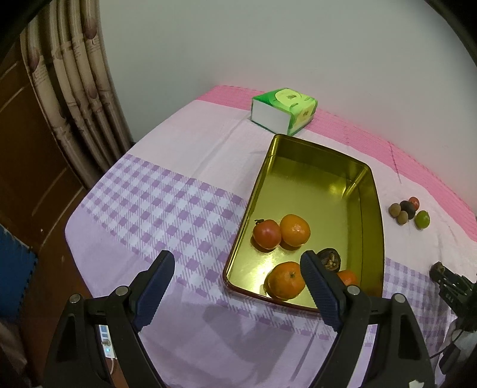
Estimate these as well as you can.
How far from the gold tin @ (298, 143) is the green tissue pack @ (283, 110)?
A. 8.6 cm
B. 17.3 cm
A
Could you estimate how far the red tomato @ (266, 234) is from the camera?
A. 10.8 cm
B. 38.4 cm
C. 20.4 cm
C
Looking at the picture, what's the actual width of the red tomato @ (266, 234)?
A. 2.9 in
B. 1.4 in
B
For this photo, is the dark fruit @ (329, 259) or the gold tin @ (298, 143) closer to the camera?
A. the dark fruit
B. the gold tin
A
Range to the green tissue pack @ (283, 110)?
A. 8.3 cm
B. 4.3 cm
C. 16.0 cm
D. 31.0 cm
D
